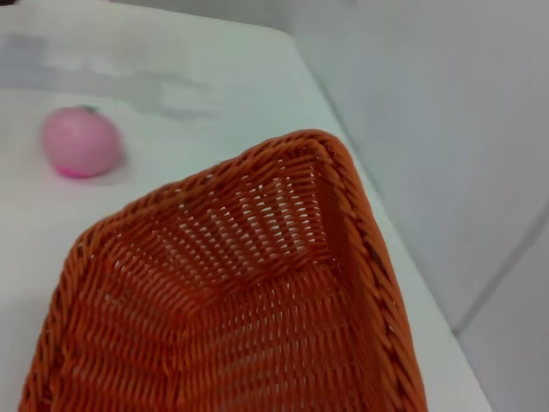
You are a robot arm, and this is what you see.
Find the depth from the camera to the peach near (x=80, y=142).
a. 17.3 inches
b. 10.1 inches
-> a
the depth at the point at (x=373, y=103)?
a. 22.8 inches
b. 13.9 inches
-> a
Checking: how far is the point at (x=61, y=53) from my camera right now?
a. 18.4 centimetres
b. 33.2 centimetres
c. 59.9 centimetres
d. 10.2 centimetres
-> c
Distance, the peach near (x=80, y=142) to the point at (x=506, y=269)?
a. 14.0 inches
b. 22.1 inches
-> a
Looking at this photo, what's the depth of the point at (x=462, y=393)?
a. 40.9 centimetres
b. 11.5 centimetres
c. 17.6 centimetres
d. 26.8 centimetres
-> a
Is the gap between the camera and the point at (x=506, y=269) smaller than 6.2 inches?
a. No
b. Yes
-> a
